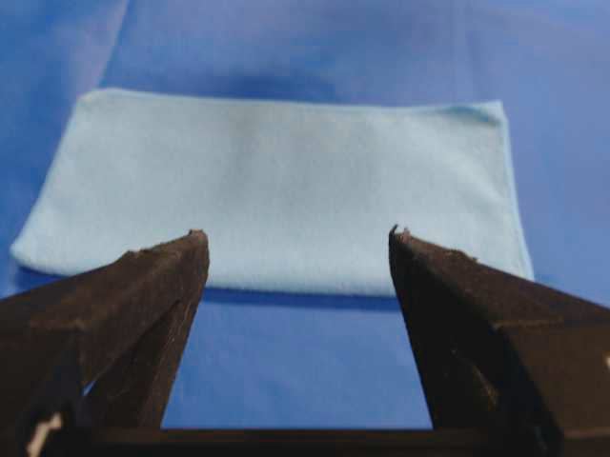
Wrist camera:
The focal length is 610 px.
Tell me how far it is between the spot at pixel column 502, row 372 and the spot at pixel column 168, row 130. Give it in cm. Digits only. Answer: 34.3
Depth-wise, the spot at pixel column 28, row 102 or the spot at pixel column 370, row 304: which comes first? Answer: spot at pixel column 370, row 304
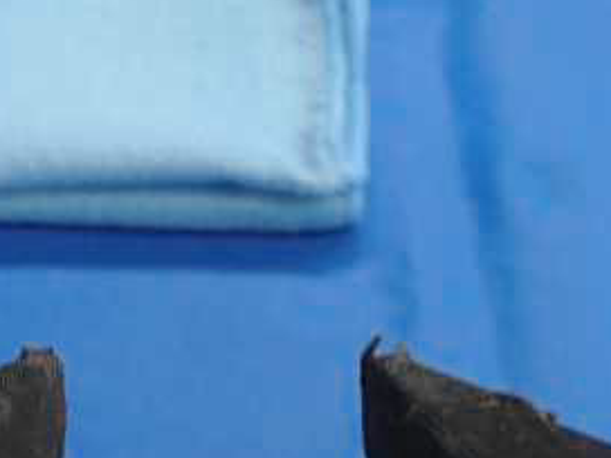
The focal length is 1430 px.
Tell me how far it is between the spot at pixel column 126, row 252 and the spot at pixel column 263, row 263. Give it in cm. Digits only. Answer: 4.0
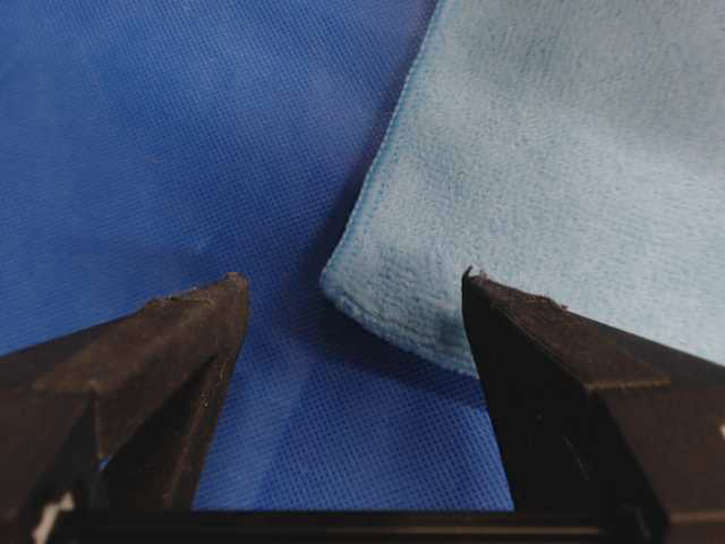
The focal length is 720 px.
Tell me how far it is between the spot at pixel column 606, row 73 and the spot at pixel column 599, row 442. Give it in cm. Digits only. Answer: 11.1
